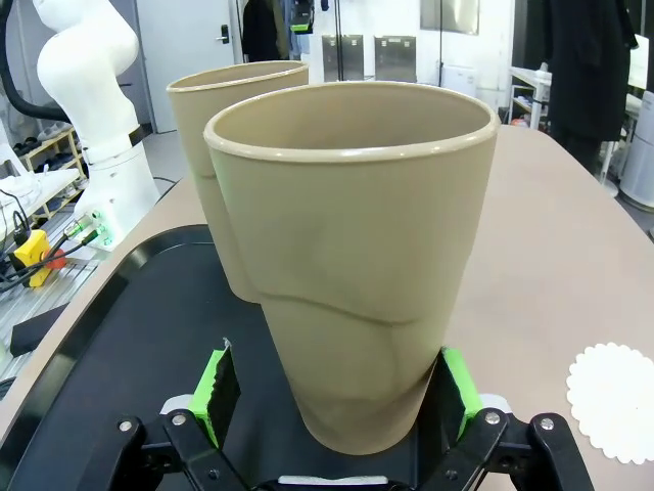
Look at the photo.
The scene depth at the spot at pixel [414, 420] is 17.6 cm.
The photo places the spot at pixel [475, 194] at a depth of 8.5 cm.
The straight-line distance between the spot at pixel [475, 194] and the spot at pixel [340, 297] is 4.2 cm.
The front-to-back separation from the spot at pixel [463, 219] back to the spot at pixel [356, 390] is 3.8 cm.
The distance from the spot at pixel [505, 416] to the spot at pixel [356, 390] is 5.4 cm.
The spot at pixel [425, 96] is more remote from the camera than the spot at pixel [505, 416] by 3.0 cm.
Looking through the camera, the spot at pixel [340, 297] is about 9.0 cm away.
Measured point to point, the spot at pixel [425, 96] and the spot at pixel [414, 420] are 15.2 cm apart.
